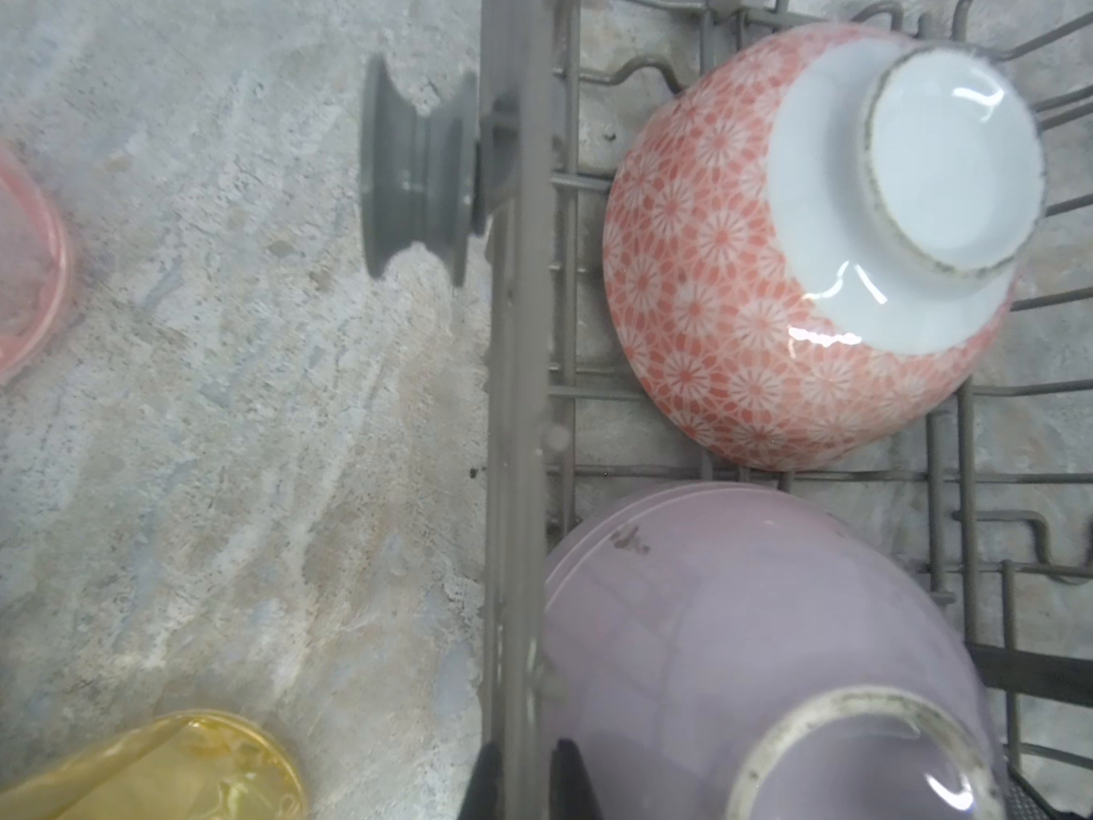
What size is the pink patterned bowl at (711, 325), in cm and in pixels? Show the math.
Actual span: about 9.5 cm
Edge pixels: (713, 70), (942, 400)
Span in the image = sqrt((942 - 713)^2 + (400 - 70)^2) = 402 px
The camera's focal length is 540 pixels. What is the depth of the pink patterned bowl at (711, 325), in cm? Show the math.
Distance = focal length * actual span / span in the image = 540 * 9.5 / 402 = 12.8 cm
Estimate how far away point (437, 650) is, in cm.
15.7
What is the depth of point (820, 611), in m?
0.09
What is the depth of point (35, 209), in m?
0.13
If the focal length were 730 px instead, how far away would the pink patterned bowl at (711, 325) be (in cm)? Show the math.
Distance = focal length * actual span / span in the image = 730 * 9.5 / 402 = 17.3 cm
